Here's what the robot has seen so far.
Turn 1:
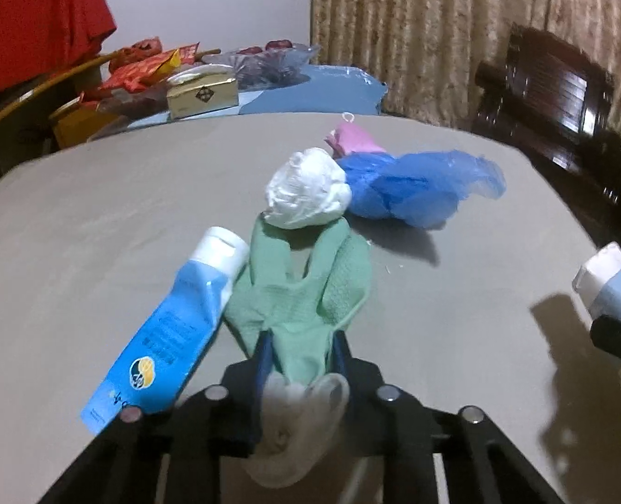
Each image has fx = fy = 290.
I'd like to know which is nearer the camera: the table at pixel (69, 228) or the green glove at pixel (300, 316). the green glove
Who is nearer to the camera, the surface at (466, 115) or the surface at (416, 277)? the surface at (416, 277)
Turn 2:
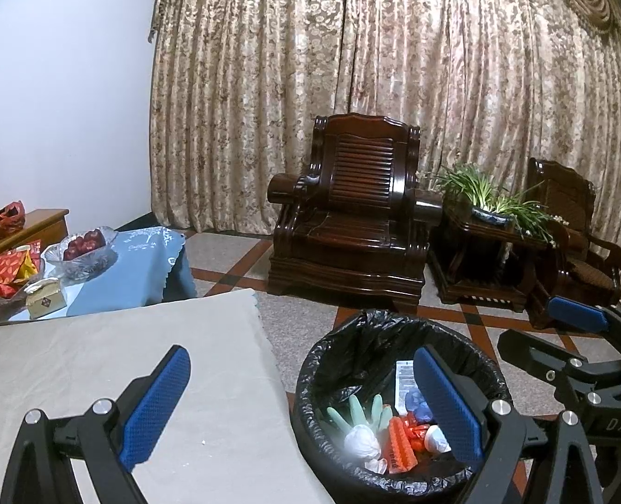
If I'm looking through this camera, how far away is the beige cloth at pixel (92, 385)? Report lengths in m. 0.336m
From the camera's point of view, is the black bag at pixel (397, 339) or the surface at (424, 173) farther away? the surface at (424, 173)
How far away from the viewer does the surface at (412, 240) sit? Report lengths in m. 1.323m
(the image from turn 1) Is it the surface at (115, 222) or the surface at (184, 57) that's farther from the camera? the surface at (184, 57)
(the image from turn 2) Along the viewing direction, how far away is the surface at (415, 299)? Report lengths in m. 1.340m
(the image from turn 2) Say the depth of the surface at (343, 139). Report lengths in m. 1.788m
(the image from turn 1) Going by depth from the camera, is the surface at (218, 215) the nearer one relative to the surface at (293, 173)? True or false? false
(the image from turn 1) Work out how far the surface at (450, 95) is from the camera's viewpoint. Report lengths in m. 1.620m
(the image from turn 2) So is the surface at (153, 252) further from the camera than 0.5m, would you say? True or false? true
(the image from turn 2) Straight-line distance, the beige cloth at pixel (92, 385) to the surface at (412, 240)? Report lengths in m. 1.342m
